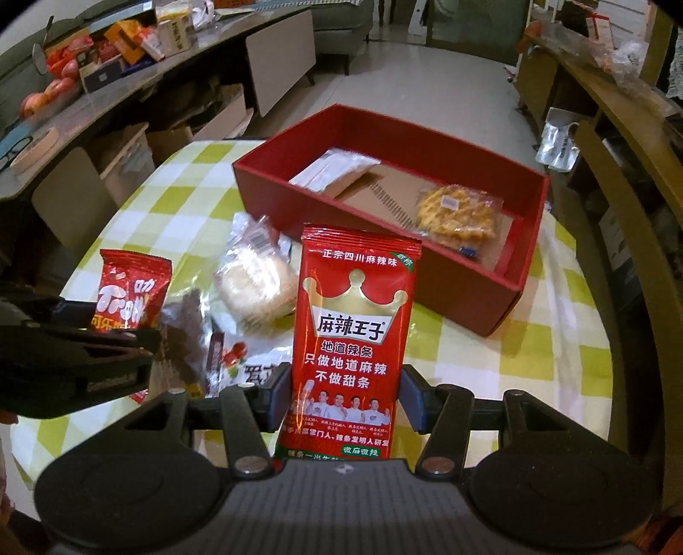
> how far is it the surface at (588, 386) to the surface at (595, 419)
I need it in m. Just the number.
0.035
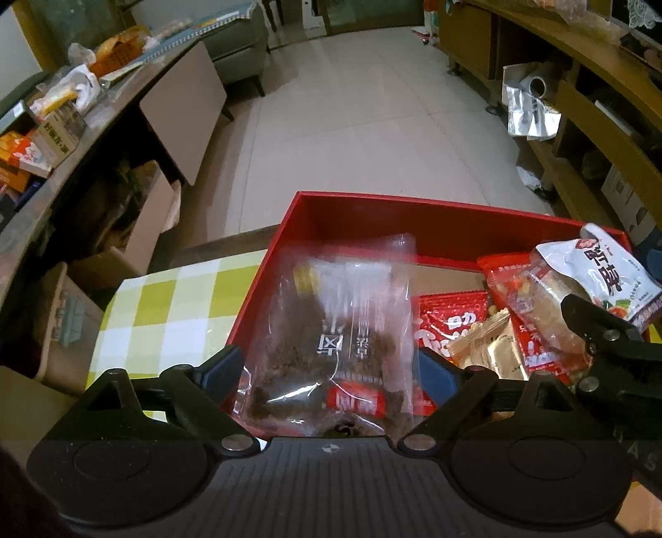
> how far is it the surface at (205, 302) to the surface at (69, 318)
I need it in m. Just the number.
0.260
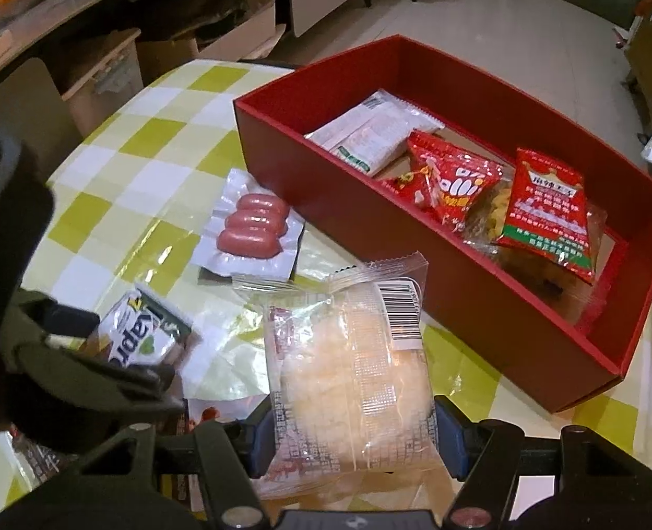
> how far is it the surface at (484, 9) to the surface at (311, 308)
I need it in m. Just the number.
1.606
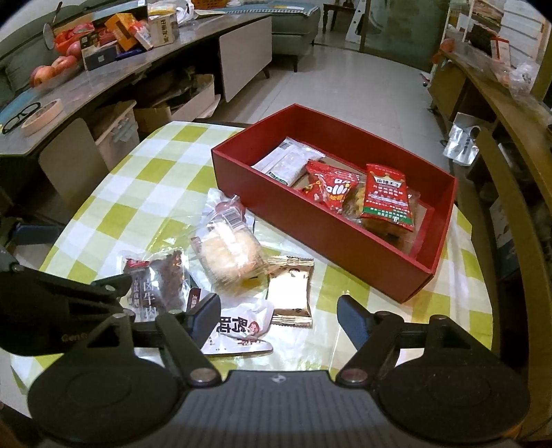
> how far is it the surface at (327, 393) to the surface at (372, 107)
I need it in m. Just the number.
1.299
